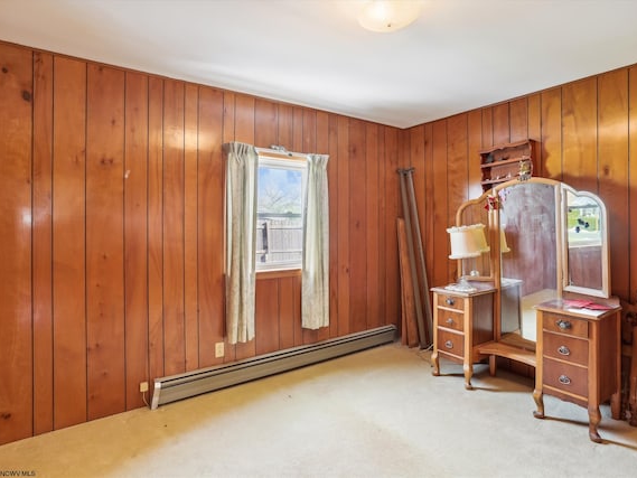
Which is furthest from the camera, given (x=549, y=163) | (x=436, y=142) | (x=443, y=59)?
(x=436, y=142)

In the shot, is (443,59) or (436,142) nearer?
(443,59)

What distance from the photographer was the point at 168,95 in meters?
2.69

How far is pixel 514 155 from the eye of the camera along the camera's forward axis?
317 centimetres

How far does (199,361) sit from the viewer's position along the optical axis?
284 cm

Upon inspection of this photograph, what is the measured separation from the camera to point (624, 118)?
8.36 ft

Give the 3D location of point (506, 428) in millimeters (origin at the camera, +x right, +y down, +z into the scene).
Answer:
(1196, 1203, 2301)

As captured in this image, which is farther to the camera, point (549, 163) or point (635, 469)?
point (549, 163)

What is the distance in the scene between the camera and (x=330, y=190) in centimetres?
357

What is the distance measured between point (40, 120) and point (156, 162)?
2.27 feet

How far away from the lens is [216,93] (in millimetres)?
2890

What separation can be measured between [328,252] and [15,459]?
8.34 feet

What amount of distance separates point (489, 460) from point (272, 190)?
2497 mm

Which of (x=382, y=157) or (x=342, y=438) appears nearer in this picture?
(x=342, y=438)

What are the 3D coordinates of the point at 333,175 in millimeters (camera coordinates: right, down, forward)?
(144, -632, 3584)

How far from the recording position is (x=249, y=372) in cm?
299

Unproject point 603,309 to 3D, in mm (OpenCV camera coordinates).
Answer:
(1806, 446, 2288)

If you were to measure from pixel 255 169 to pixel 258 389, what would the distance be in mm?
1772

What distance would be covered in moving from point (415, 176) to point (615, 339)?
2289mm

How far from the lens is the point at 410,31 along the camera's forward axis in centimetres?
207

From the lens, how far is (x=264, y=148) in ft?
10.2

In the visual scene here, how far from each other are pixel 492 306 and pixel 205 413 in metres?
2.45

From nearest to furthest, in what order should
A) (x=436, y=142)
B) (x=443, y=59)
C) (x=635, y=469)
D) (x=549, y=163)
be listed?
1. (x=635, y=469)
2. (x=443, y=59)
3. (x=549, y=163)
4. (x=436, y=142)
